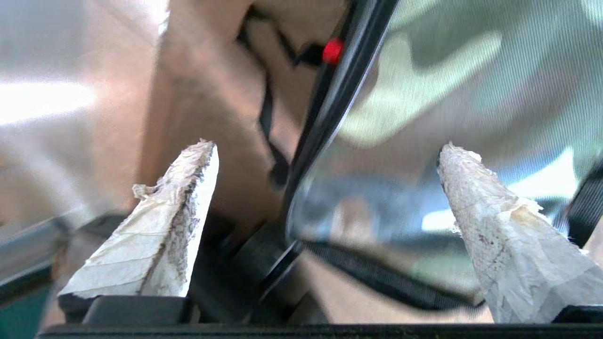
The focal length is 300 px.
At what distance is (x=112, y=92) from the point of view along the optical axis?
27.17 inches

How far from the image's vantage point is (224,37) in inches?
19.52

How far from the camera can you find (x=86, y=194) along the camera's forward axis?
90.4 centimetres

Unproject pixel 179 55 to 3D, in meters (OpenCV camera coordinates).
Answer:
(-0.230, -0.213, 0.558)

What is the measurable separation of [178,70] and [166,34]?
0.217ft

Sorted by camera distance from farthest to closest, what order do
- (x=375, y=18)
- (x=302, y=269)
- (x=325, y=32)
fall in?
(x=302, y=269)
(x=325, y=32)
(x=375, y=18)

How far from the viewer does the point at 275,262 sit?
16.22 inches

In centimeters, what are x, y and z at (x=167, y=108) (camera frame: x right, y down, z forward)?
(-28.0, -12.7, 62.0)

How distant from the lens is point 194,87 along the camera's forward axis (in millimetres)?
563

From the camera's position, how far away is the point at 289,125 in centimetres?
47.6

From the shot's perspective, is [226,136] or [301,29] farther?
[226,136]

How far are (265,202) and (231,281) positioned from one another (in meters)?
0.202

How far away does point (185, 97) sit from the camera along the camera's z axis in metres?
0.584

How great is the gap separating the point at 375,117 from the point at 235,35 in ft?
1.201

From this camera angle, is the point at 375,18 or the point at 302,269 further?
the point at 302,269

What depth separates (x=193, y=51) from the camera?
0.538 m

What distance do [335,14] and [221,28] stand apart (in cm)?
20.5

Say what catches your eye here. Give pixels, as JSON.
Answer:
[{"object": "camouflage bag", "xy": [448, 94]}]
